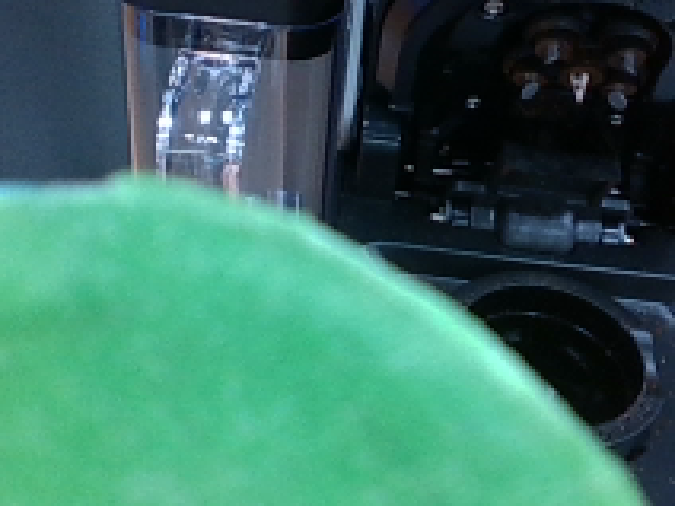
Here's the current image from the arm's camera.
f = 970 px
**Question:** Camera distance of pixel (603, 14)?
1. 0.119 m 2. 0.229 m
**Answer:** 2

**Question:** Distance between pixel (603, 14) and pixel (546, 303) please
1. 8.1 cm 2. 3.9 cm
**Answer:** 1

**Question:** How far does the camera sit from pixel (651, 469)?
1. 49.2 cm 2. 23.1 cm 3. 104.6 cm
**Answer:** 2

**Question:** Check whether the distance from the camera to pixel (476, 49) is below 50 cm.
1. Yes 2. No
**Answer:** 1

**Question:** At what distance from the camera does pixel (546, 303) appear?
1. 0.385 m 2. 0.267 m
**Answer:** 2

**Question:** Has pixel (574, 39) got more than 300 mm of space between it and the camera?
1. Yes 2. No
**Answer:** 2

